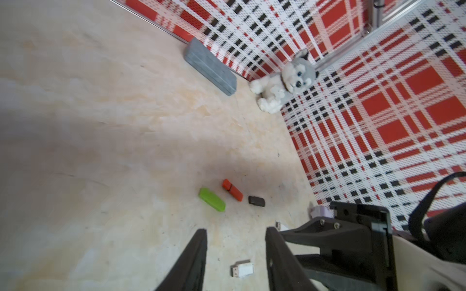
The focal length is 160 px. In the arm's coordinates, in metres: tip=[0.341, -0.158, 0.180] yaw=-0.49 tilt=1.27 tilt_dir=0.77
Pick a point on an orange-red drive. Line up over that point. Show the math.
Orange-red drive: pixel (227, 185)
Spot straight below the gripper: (131, 260)
Gap right in the image ≈ 0.136 m
Gap up in the image ≈ 0.129 m
Image right, in the arm's axes = (cos(yaw), sin(yaw)) = (cos(-0.49), sin(-0.49)) = (0.882, -0.471)
Image up, in the arm's axes = (-sin(yaw), cos(yaw)) = (0.471, 0.882)
Move = gap right · image right + gap up · image up = 0.136 · (0.882, -0.471) + 0.129 · (0.471, 0.882) = (0.181, 0.050) m
Target = tip + move = (0.341, -0.158) + (0.181, 0.050) = (0.522, -0.108) m
Distance to move = √(0.181² + 0.050²) = 0.188 m
Lined up before moving (within 0.02 m)? 0.188 ≥ 0.02, so no
